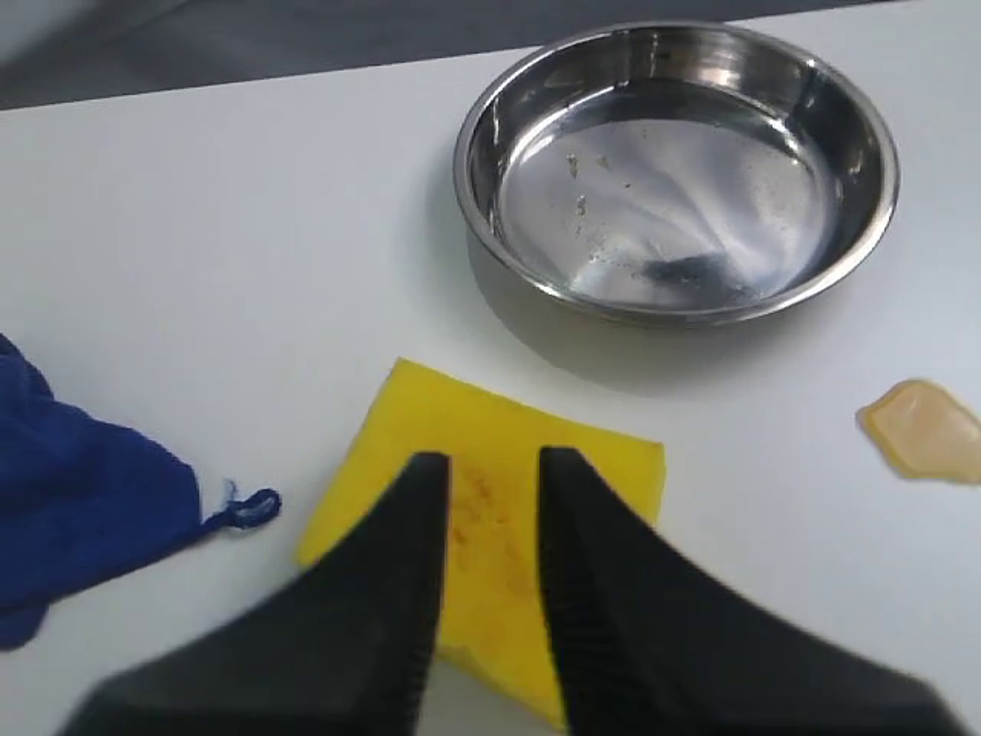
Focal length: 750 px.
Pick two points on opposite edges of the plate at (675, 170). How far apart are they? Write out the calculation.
Actual span ~ 23.5 cm
Edges: (454, 172), (898, 172)
Span in pixels = 898 - 454 = 444 px
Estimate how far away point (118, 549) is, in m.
0.360
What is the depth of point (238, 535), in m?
0.362
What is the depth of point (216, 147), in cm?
52.6
